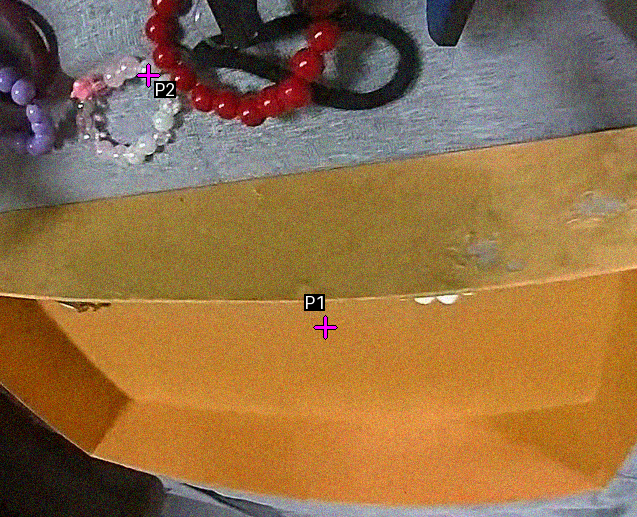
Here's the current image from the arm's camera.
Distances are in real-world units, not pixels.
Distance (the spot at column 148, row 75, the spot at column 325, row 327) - 14 centimetres
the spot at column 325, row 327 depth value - 24 centimetres
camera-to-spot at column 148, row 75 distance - 16 centimetres
